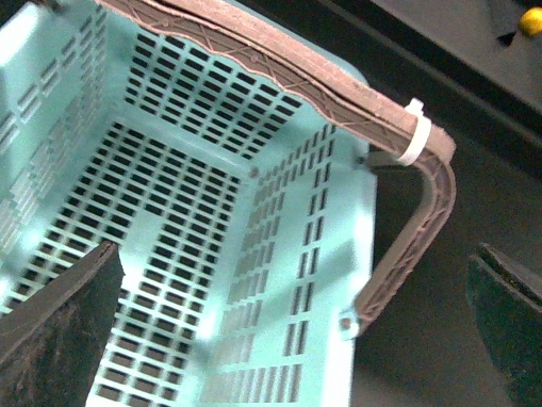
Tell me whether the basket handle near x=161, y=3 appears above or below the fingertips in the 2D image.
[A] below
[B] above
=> B
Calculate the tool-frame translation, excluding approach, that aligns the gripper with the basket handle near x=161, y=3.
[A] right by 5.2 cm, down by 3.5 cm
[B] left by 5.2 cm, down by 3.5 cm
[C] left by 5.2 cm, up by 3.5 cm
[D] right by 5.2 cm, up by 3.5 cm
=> C
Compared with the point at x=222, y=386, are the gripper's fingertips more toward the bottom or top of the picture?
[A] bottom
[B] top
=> B
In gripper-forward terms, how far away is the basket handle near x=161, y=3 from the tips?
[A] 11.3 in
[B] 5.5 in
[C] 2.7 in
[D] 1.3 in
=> B
